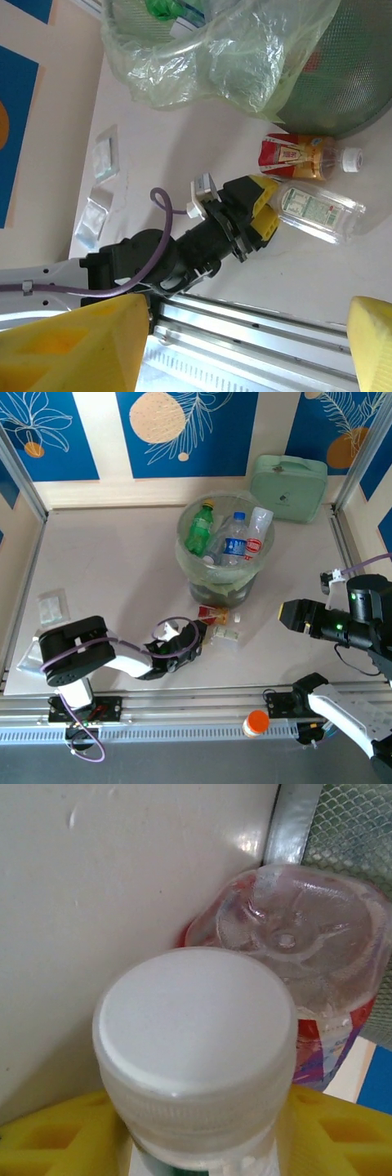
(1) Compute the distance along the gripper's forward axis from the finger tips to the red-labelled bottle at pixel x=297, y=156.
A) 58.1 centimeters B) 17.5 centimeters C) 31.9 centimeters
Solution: C) 31.9 centimeters
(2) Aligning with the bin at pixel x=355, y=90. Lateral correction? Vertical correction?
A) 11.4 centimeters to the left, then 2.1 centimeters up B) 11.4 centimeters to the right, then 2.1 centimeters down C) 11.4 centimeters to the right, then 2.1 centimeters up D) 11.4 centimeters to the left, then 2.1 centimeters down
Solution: C) 11.4 centimeters to the right, then 2.1 centimeters up
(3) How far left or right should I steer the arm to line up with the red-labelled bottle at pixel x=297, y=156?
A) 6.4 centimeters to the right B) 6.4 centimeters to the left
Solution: A) 6.4 centimeters to the right
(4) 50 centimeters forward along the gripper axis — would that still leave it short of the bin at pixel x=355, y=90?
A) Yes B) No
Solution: B) No
